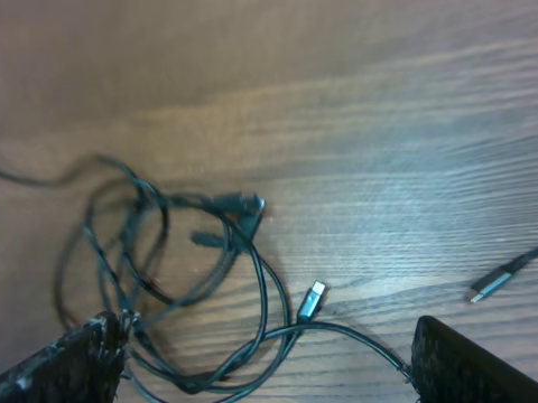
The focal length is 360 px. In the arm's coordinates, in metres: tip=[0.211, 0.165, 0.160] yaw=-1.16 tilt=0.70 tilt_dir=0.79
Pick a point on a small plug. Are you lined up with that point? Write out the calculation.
Small plug: at (311, 306)
Spot straight below the gripper: (347, 299)
Offset right in the image ≈ -0.024 m
Offset up in the image ≈ -0.005 m
Image right, in the arm's axes = (cos(yaw), sin(yaw)) = (cos(-1.16), sin(-1.16)) = (0.399, -0.917)
Image up, in the arm's axes = (-sin(yaw), cos(yaw)) = (0.917, 0.399)
Move = offset right * image right + offset up * image up = -0.024 * (0.399, -0.917) + (-0.005) * (0.917, 0.399) = (-0.014, 0.020) m
Goal = tip + move = (0.211, 0.165) + (-0.014, 0.020) = (0.197, 0.185) m
Distance to move = sqrt((-0.014)^2 + 0.020^2) = 0.024 m
Lined up (within 0.02 m)? 0.024 >= 0.02, so no
